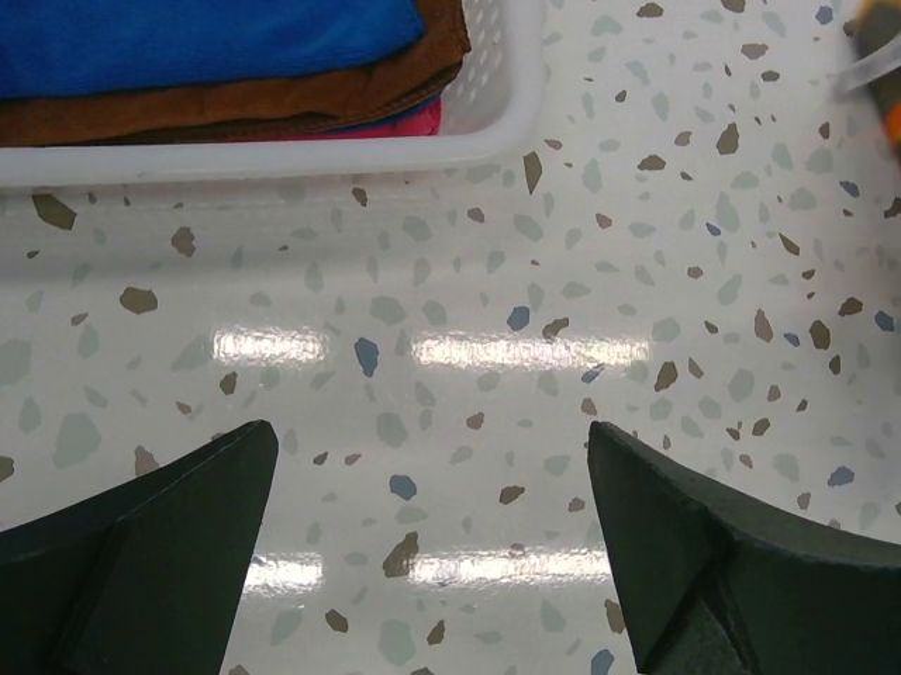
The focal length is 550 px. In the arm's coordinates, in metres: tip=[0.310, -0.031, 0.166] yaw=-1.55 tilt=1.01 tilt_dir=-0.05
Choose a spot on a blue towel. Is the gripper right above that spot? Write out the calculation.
Blue towel: pixel (82, 48)
Where the gripper would land: (406, 431)
Offset right in the image ≈ -0.148 m
Offset up in the image ≈ 0.165 m
Image right, in the arm's axes = (cos(yaw), sin(yaw)) = (cos(-1.55), sin(-1.55)) = (0.021, -1.000)
Image up, in the arm's axes = (-sin(yaw), cos(yaw)) = (1.000, 0.021)
Move = offset right · image right + offset up · image up = -0.148 · (0.021, -1.000) + 0.165 · (1.000, 0.021) = (0.162, 0.151) m
Target = tip + move = (0.310, -0.031) + (0.162, 0.151) = (0.472, 0.120) m
Distance to move = √(0.162² + 0.151²) = 0.221 m
Lined up (within 0.02 m)? 0.221 ≥ 0.02, so no
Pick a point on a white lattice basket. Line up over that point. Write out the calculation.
White lattice basket: pixel (493, 106)
Where the gripper would land: (406, 431)
Offset right in the image ≈ 0.031 m
Offset up in the image ≈ 0.137 m
Image right, in the arm's axes = (cos(yaw), sin(yaw)) = (cos(-1.55), sin(-1.55)) = (0.021, -1.000)
Image up, in the arm's axes = (-sin(yaw), cos(yaw)) = (1.000, 0.021)
Move = offset right · image right + offset up · image up = 0.031 · (0.021, -1.000) + 0.137 · (1.000, 0.021) = (0.138, -0.028) m
Target = tip + move = (0.310, -0.031) + (0.138, -0.028) = (0.448, -0.059) m
Distance to move = √(0.138² + (-0.028)²) = 0.141 m
Lined up already (within 0.02 m)? 0.141 ≥ 0.02, so no
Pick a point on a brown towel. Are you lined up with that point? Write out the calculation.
Brown towel: pixel (232, 111)
Where the gripper would land: (406, 431)
Offset right in the image ≈ -0.086 m
Offset up in the image ≈ 0.147 m
Image right, in the arm's axes = (cos(yaw), sin(yaw)) = (cos(-1.55), sin(-1.55)) = (0.021, -1.000)
Image up, in the arm's axes = (-sin(yaw), cos(yaw)) = (1.000, 0.021)
Move = offset right · image right + offset up · image up = -0.086 · (0.021, -1.000) + 0.147 · (1.000, 0.021) = (0.145, 0.089) m
Target = tip + move = (0.310, -0.031) + (0.145, 0.089) = (0.455, 0.058) m
Distance to move = √(0.145² + 0.089²) = 0.170 m
Lined up (within 0.02 m)? 0.170 ≥ 0.02, so no
